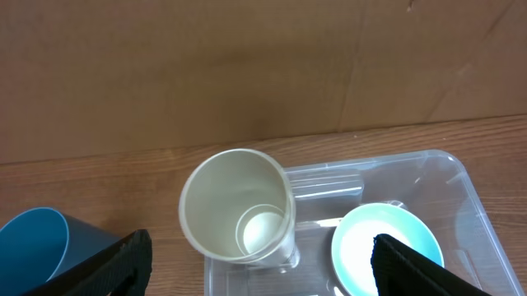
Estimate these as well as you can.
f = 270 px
Operator: If the dark blue plastic cup seen at x=48, y=241 must end up exactly halfway across the photo, which way does it travel, left or right?
Robot: right
Operator: If the image were rotated 180 degrees, which side would the light blue bowl seen at x=374, y=219 be on, right or left?
Robot: left
